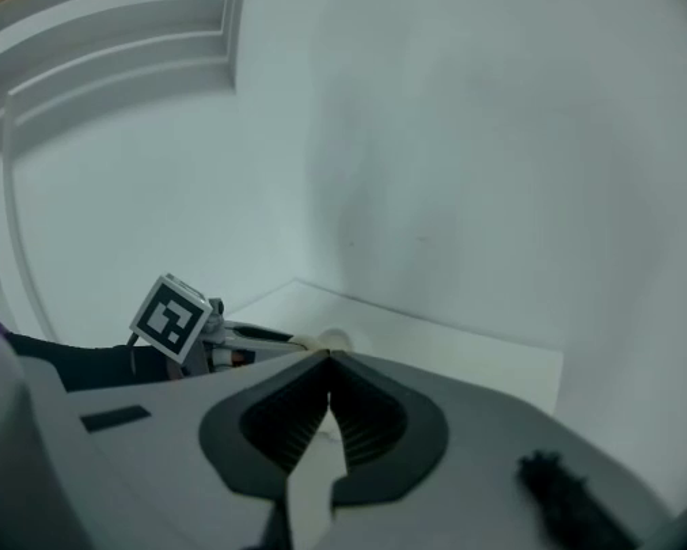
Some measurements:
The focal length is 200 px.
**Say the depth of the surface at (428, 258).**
32 cm

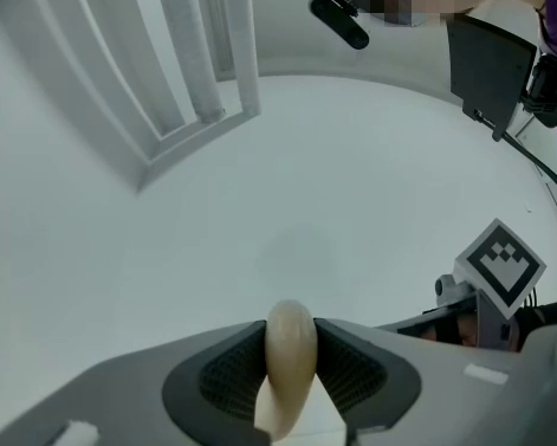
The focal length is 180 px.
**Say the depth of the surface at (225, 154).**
75 cm

